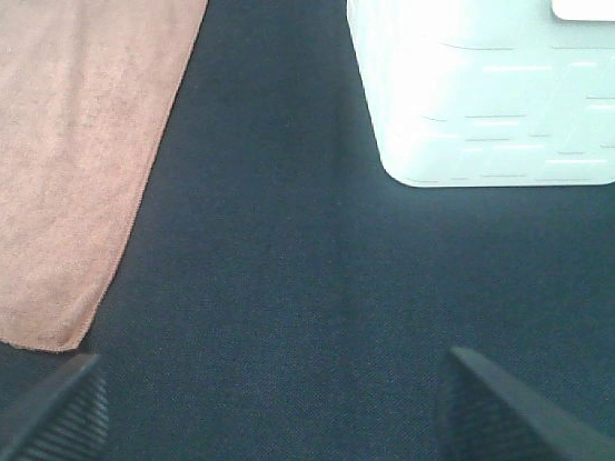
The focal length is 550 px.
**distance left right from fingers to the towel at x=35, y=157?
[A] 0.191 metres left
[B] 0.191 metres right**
A

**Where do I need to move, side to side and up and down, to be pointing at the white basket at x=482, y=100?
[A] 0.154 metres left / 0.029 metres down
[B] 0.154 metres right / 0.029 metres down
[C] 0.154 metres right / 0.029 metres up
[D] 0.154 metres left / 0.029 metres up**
C

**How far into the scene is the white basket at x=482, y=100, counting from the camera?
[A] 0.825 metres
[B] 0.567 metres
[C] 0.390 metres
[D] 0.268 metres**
C

